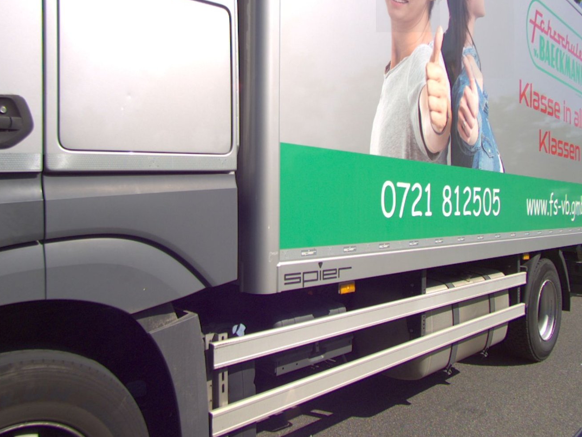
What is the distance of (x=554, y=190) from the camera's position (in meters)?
4.62

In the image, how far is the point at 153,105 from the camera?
144 cm

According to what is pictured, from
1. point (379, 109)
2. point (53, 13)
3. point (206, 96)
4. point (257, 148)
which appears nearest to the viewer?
point (53, 13)

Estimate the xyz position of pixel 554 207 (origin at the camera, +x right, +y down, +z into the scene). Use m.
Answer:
(2.57, -0.10, 4.64)

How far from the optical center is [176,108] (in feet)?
4.88

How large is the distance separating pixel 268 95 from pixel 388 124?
1.07 m

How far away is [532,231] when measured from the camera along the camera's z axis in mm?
4315

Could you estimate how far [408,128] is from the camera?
2805 mm

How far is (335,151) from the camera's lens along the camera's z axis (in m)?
2.21

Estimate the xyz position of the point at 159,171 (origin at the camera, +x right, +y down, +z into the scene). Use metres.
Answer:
(-0.52, -0.18, 1.70)

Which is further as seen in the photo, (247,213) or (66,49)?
(247,213)

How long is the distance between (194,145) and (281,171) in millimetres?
408

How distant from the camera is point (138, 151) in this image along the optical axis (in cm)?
169

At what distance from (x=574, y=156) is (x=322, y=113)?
4.18 meters

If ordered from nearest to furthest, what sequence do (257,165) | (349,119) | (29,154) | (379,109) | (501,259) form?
1. (29,154)
2. (257,165)
3. (349,119)
4. (379,109)
5. (501,259)

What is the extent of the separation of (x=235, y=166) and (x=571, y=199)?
444cm

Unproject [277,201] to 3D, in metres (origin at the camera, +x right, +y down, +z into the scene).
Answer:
(-0.06, -0.08, 2.05)

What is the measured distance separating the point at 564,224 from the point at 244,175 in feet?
13.0

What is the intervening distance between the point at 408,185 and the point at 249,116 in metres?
1.44

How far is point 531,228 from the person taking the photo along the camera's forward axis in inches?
170

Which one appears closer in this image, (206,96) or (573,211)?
(206,96)

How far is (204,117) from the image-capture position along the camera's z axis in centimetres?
154
